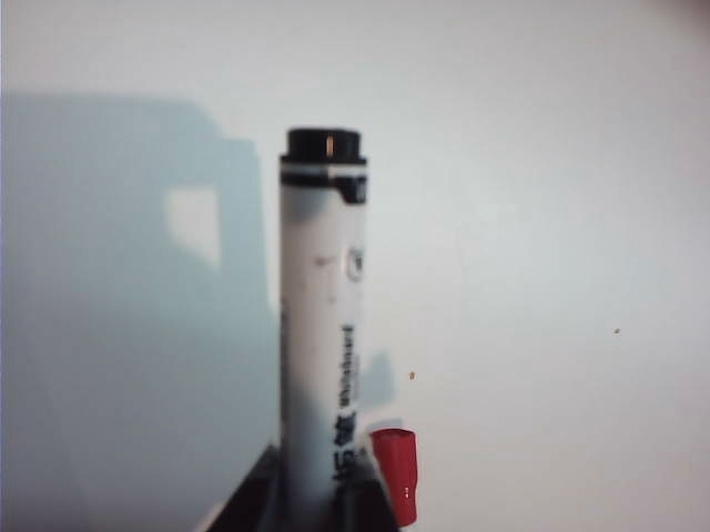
<question>How far is the point at (359, 166) from me, looking through this camera? I need it in metres. Format: JSON</question>
<answer>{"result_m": 0.082}</answer>
<question>How far back from the lens is the point at (362, 385)? I need it in metres. Format: JSON</question>
<answer>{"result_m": 0.192}</answer>
<question>How much distance separates the camera from the point at (369, 223)? I need it in metres. Format: JSON</question>
<answer>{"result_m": 0.198}</answer>
